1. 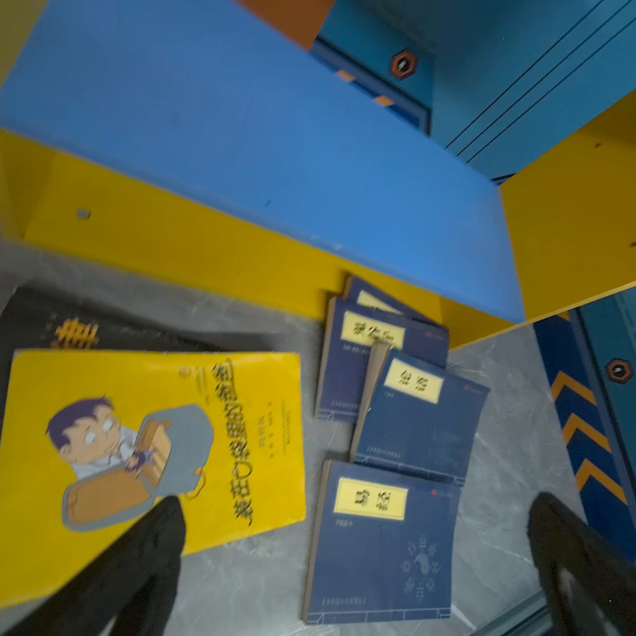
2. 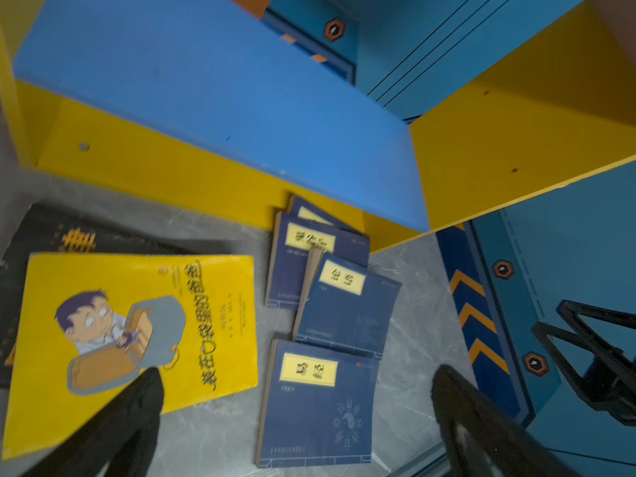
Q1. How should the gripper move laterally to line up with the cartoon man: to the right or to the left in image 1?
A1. left

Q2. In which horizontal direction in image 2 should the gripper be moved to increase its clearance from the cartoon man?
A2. right

